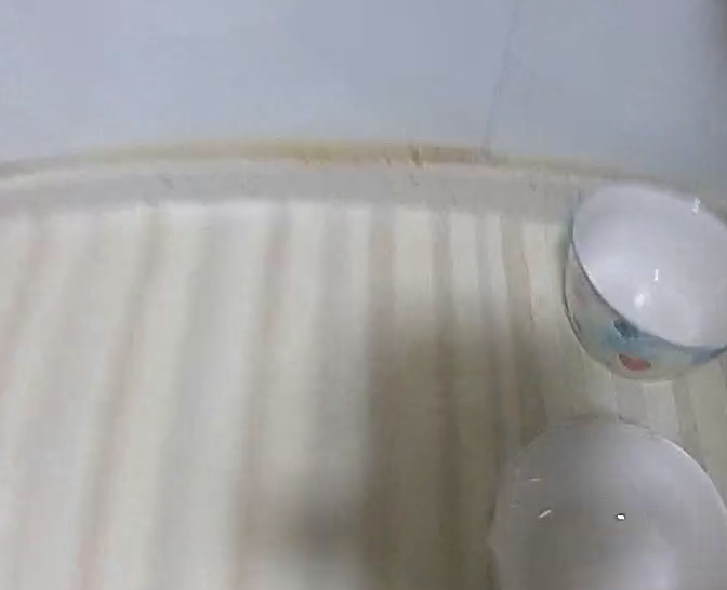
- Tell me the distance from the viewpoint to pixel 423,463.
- 0.335 m
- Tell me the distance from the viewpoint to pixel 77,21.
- 0.332 m
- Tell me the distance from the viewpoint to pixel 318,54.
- 0.362 m
